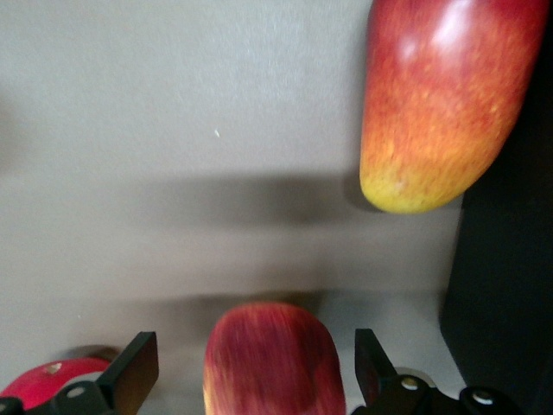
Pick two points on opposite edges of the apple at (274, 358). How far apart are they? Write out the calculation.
Real size ≈ 6.0 cm
Opposite edges: (205, 358), (338, 358)
Size in pixels = 338 − 205 = 133 px
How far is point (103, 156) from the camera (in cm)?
18.4
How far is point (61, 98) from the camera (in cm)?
17.7
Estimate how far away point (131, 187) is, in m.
0.187
